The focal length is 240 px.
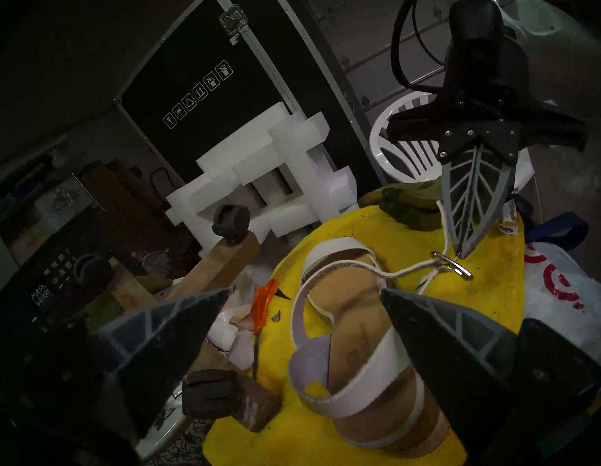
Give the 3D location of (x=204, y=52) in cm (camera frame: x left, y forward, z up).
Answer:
(43.5, 97.8, 81.4)

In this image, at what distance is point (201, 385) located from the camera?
0.188 m

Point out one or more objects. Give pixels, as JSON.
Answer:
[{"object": "buckle", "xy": [452, 266]}]

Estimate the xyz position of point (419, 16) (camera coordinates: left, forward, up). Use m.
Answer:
(-1.275, 2.119, 2.322)

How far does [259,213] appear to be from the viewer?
1228 millimetres

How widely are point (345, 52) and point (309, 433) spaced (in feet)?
10.583

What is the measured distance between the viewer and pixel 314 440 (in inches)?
6.84

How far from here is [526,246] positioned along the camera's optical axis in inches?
7.95

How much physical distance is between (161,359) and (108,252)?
2.109 feet

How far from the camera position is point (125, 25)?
2.045 metres

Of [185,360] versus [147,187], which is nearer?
[185,360]

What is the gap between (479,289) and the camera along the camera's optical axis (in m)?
0.192

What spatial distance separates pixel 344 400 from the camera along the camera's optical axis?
100 millimetres

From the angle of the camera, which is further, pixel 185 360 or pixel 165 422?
pixel 165 422

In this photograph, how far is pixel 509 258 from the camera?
202 mm

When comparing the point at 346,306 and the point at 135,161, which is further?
the point at 135,161

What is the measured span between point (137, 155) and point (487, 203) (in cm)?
346.3

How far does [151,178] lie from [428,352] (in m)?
2.741
